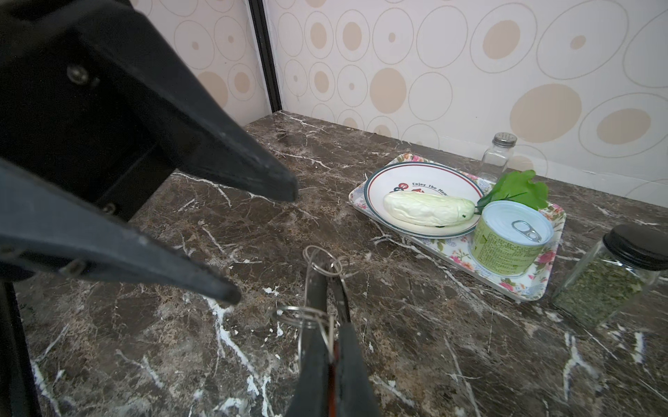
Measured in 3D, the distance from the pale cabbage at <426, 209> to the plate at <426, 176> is 13.8cm.
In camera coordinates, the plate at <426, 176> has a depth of 46.0cm.
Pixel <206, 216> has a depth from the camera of 43.1cm.
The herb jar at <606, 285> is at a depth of 22.8cm.
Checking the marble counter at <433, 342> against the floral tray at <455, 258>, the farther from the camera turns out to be the floral tray.
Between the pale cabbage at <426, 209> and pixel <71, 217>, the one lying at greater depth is the pale cabbage at <426, 209>.
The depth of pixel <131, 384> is 24.4cm.
